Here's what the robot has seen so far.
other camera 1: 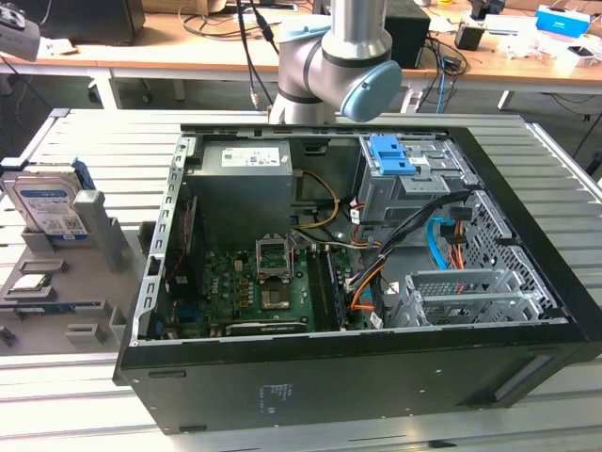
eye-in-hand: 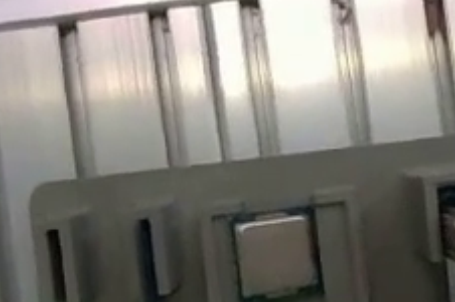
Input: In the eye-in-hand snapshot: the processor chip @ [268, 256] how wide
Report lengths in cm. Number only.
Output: 3.2
